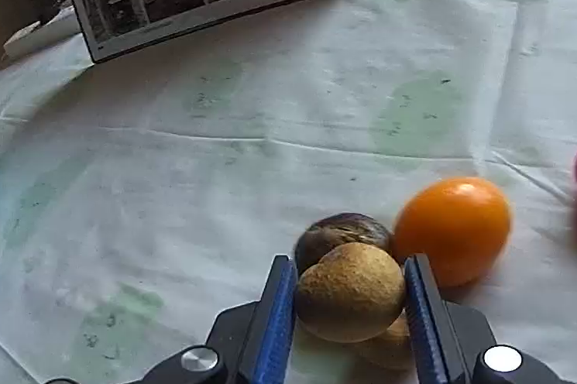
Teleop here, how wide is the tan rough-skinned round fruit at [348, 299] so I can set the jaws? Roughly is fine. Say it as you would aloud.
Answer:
three centimetres
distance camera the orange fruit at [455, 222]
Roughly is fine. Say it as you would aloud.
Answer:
sixteen centimetres
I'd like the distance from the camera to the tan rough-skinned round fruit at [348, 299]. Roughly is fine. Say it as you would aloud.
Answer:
eleven centimetres
